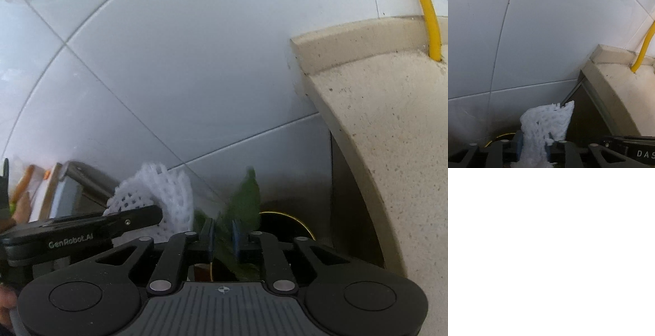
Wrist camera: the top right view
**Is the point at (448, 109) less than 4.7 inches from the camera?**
No.

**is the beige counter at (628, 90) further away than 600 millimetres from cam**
No.

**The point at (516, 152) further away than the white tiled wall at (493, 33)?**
No.

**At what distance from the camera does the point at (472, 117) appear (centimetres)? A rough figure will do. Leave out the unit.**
27

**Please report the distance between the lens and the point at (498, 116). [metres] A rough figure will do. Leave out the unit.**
0.32

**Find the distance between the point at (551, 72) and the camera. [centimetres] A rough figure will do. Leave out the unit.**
29

